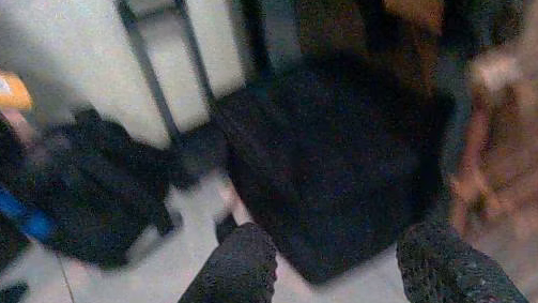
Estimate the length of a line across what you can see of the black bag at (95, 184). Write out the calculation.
Actual size ≈ 25.7 cm
Endpoints: (55, 127), (135, 240)
Apparent size = √((135 - 55)² + (240 - 127)²) = 138 px
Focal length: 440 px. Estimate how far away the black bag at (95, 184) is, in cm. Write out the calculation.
Distance from the camera = focal length · actual size / apparent size = 440 · 25.7 / 138 = 81.9 cm
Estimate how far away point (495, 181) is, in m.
0.61
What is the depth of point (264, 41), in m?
1.07
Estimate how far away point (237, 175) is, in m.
0.89
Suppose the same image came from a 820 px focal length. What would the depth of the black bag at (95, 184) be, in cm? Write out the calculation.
Distance from the camera = focal length · actual size / apparent size = 820 · 25.7 / 138 = 152.7 cm
